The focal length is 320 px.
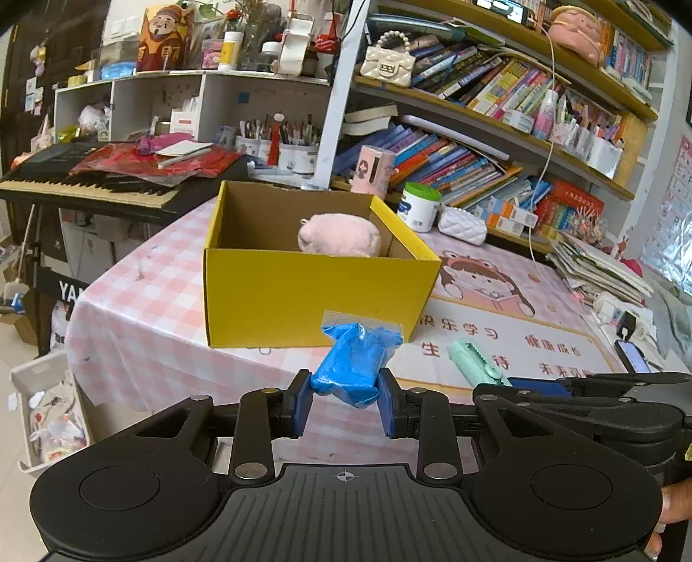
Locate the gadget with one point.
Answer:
(476, 361)

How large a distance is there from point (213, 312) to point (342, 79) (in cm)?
64.9

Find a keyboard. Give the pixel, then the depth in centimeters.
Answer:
[87,186], 57.8 centimeters

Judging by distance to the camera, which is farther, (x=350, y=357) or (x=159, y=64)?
(x=159, y=64)

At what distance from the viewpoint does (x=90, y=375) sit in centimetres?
37.9

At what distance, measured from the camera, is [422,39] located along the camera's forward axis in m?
0.604

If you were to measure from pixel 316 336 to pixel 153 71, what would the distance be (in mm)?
965

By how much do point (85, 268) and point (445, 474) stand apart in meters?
1.565

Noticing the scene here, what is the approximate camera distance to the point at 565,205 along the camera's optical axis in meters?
0.852

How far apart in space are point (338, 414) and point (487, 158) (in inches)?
31.03

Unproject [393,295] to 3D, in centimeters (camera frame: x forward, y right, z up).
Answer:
(34.0, 4.9, 0.4)

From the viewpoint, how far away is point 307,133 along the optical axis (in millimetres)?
915

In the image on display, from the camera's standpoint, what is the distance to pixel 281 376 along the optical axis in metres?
0.325

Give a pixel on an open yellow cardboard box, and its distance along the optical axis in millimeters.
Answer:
[312, 288], 305 millimeters

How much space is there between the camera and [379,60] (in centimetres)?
61.4

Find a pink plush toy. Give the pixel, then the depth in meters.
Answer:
(340,236), 0.375 meters

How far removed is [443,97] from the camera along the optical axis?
70.3 cm

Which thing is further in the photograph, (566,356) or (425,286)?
(566,356)

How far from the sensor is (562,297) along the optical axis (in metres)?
0.654

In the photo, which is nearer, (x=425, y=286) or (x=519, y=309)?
(x=425, y=286)

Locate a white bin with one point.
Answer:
(43, 411)

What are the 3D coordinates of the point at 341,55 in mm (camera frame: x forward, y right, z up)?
(605, -15, 575)
